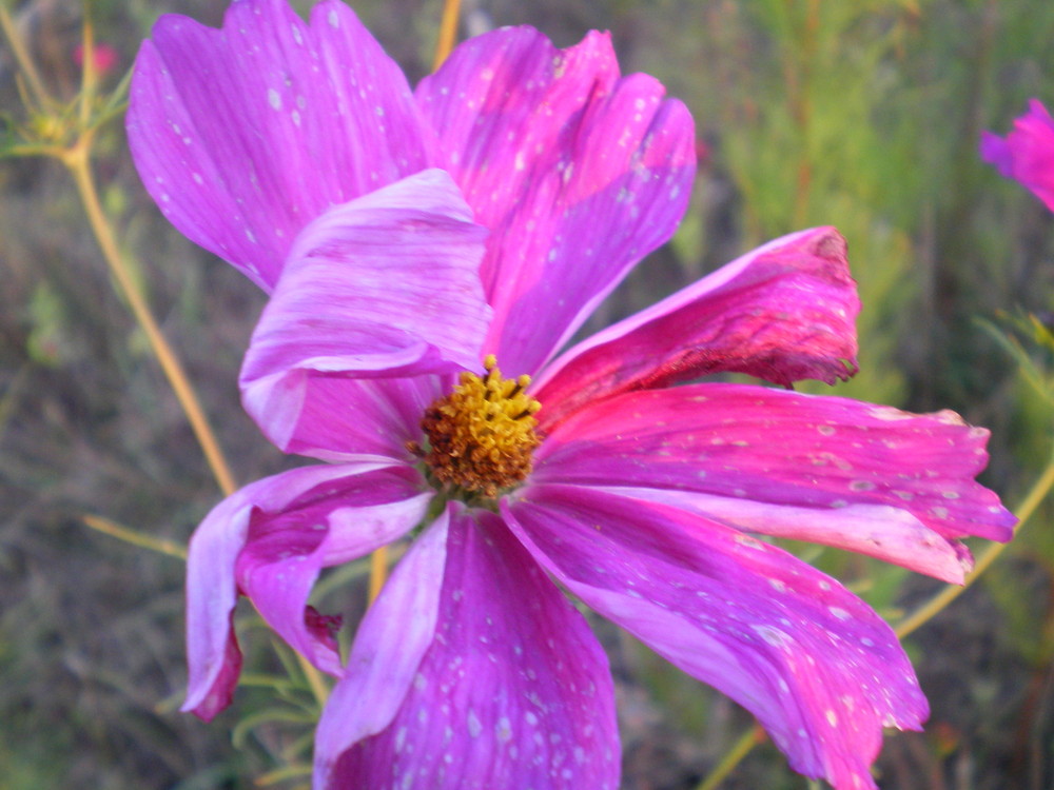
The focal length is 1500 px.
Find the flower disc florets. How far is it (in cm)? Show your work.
Position in the image: (482, 434)
Edges: (455, 494), (506, 378)
Apparent size = √((506 - 455)² + (494 - 378)²) = 127 px
True size ≈ 1.0 cm
Distance from the camera = focal length · true size / apparent size = 1500 · 1.0 / 127 = 11.8 cm
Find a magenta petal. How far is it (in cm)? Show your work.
Position in the image: (787, 463)
Edges: (555, 430), (1011, 514)
Apparent size = √((1011 - 555)² + (514 - 430)²) = 464 px
True size ≈ 3.5 cm
Distance from the camera = focal length · true size / apparent size = 1500 · 3.5 / 464 = 11.3 cm
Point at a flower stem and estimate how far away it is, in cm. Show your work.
Position in the image: (142, 312)
Edges: (70, 147), (228, 495)
Apparent size = √((228 - 70)² + (495 - 147)²) = 382 px
True size ≈ 3.5 cm
Distance from the camera = focal length · true size / apparent size = 1500 · 3.5 / 382 = 13.7 cm
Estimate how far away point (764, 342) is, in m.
0.117
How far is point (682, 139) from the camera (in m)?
0.121
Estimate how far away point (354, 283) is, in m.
0.096
